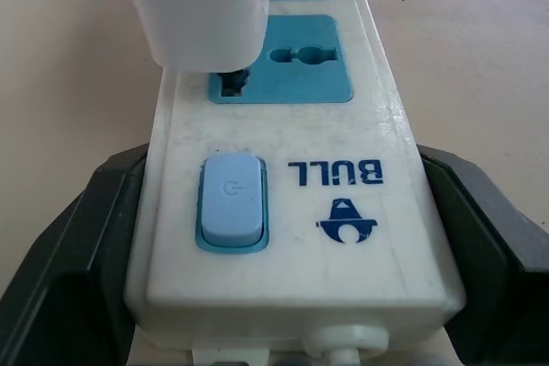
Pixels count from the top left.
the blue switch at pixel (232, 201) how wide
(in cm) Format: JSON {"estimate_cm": 1.3}
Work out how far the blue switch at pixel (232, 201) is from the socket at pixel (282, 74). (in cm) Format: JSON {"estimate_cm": 3.7}
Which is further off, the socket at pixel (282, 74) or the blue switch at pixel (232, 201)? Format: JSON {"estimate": "socket"}
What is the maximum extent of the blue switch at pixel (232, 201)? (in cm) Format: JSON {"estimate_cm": 1.9}
